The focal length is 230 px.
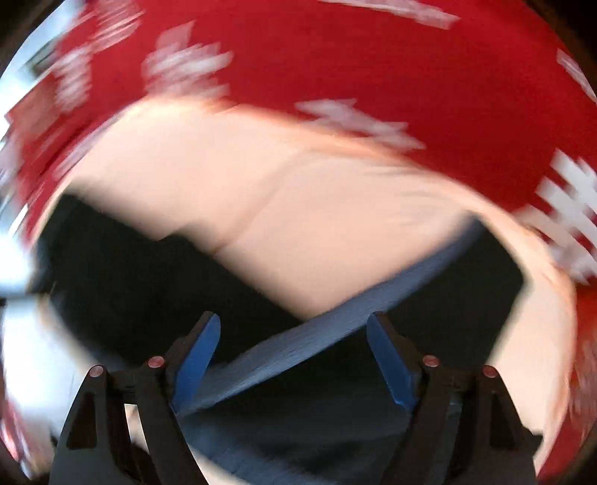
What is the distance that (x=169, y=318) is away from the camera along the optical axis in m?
0.192

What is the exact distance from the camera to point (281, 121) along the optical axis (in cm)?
31.9

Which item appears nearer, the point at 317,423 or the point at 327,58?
the point at 317,423

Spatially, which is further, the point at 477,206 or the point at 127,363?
the point at 477,206

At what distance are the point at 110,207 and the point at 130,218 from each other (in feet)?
0.185

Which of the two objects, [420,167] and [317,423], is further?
[420,167]

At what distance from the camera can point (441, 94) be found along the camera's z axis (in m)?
0.170

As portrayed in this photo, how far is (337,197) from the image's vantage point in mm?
241

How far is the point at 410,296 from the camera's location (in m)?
0.194

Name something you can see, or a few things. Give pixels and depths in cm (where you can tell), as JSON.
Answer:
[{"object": "peach cloth", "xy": [299, 209], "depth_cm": 23.6}, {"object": "grey waistband", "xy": [299, 343]}]

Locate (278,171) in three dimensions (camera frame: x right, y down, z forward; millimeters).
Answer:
(-18, -98, 262)

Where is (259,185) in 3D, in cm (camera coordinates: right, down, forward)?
(-3.9, -7.9, 25.5)

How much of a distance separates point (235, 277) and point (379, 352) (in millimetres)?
150

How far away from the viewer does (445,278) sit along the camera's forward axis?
198mm

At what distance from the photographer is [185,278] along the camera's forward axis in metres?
0.208

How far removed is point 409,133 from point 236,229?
246 millimetres

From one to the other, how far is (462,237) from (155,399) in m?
0.297

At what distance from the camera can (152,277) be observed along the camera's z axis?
208 mm
